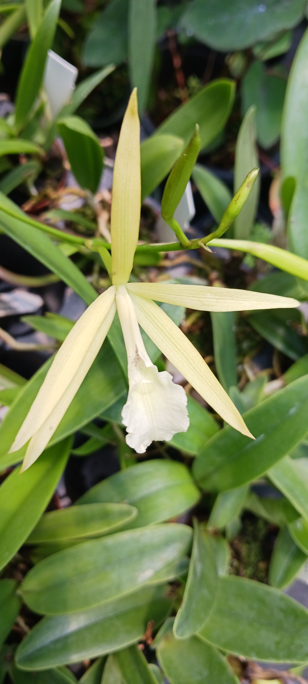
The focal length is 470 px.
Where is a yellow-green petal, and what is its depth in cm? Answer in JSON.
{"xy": [126, 195], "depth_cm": 13.1}
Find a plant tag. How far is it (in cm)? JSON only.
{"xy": [59, 81], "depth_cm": 23.8}
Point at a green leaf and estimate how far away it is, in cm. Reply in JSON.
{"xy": [103, 568], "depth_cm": 17.3}
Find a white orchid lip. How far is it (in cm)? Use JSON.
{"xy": [147, 388], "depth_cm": 15.2}
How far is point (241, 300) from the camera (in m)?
0.136
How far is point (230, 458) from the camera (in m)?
0.190
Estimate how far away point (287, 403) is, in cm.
18.0
